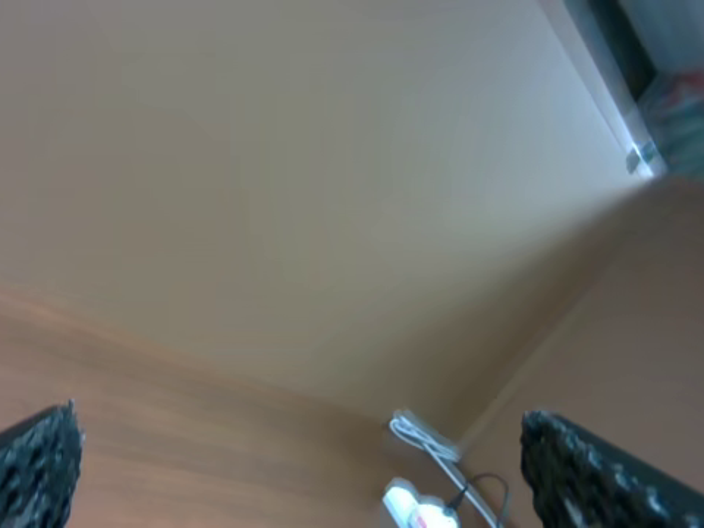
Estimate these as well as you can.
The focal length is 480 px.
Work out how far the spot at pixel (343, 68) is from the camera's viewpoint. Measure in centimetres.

62.8

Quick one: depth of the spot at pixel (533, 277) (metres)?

1.011

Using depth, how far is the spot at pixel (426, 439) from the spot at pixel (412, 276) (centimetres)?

40.4

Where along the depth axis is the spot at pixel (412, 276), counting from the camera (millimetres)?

853

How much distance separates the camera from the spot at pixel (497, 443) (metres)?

1.046

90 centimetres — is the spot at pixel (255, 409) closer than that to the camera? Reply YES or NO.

YES

